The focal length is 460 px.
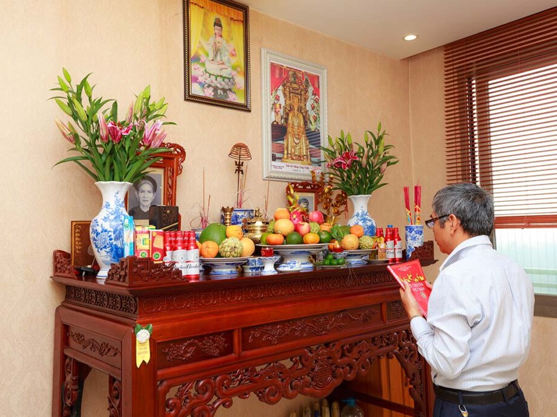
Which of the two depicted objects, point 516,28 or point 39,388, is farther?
point 516,28

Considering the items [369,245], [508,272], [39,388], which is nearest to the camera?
[508,272]

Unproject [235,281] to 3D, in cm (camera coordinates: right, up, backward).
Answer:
(-17, -29, -181)

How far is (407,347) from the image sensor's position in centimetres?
248

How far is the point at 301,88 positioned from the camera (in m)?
3.14

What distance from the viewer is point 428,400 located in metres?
2.51

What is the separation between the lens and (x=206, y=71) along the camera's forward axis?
2.64 meters

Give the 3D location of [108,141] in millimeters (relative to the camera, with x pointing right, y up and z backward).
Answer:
(-704, 277, -1934)

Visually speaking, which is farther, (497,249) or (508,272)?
(497,249)

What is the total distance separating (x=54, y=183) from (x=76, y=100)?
427 mm

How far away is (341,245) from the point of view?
2.42m

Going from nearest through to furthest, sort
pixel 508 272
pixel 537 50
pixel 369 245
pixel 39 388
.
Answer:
pixel 508 272
pixel 39 388
pixel 369 245
pixel 537 50

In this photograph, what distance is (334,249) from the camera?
7.74 ft

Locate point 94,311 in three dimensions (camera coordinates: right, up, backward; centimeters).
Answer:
(-73, -41, -186)

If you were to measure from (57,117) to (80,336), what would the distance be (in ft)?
3.24

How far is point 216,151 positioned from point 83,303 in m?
1.13

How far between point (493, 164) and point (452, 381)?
7.38 ft

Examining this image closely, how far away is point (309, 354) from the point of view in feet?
6.71

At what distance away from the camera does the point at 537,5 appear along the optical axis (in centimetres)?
299

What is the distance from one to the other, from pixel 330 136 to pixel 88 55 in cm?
167

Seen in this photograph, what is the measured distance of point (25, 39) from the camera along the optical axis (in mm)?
2091

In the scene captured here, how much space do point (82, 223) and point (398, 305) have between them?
1.64 m
